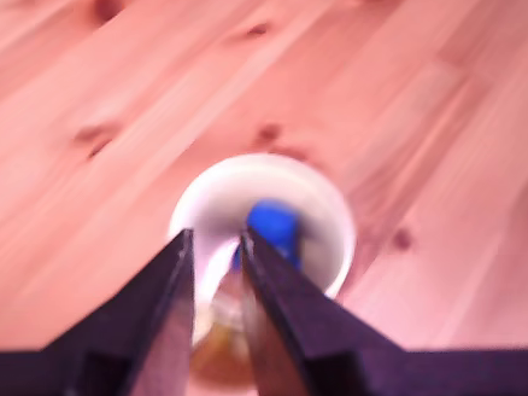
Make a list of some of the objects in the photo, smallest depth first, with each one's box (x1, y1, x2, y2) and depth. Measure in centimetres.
blue object: [231, 199, 300, 270], 27.5 cm
white cup: [168, 153, 356, 344], 28.5 cm

